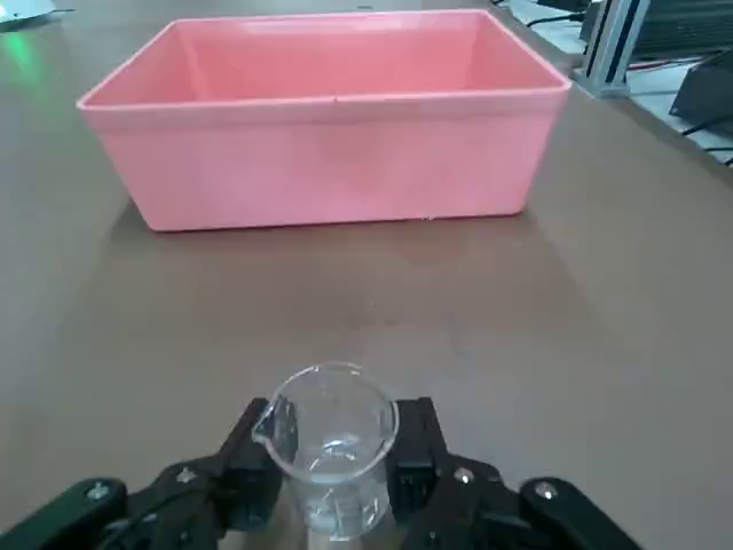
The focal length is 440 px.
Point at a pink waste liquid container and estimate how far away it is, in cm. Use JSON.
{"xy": [401, 115], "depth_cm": 28.5}
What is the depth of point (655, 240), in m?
0.332
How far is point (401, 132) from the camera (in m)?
0.294
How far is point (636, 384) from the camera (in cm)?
23.7
